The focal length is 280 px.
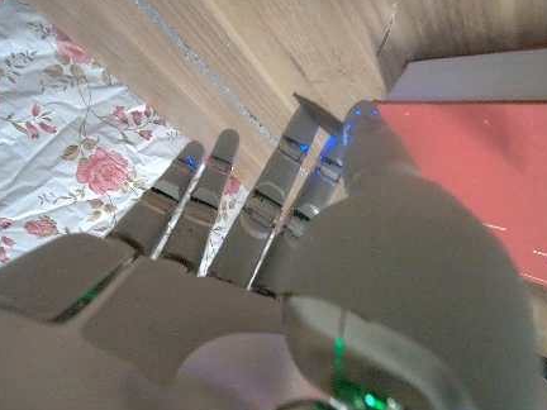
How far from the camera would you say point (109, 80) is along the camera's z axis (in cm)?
47.0

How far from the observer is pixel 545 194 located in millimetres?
185

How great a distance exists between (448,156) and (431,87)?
0.153 feet

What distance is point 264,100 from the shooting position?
0.314 meters

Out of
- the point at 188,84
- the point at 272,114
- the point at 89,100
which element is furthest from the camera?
the point at 89,100

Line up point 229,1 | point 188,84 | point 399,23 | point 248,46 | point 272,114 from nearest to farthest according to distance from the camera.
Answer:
point 399,23
point 229,1
point 248,46
point 272,114
point 188,84

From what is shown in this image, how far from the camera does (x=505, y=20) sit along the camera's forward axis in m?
0.152

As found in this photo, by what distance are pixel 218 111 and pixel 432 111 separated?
0.289 metres

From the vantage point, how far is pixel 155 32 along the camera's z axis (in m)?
0.293

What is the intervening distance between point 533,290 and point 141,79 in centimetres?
61.7

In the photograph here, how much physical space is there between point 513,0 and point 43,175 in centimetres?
55.7

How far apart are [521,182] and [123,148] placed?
1.749 ft

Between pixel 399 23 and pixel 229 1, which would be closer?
pixel 399 23

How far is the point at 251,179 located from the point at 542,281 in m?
0.452

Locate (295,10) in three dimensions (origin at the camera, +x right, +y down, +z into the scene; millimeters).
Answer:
(14, -122, 197)

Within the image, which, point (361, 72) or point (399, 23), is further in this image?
point (361, 72)

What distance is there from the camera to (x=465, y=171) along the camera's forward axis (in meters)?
0.200

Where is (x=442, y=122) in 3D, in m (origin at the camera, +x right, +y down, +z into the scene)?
(0.094, -0.043, 0.172)

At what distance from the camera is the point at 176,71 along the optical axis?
0.346 meters

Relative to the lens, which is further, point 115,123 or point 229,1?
point 115,123

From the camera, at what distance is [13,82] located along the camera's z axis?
1.269 feet

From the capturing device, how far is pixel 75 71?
0.436 metres

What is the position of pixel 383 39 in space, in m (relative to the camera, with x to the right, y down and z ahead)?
(0.067, -0.095, 0.188)
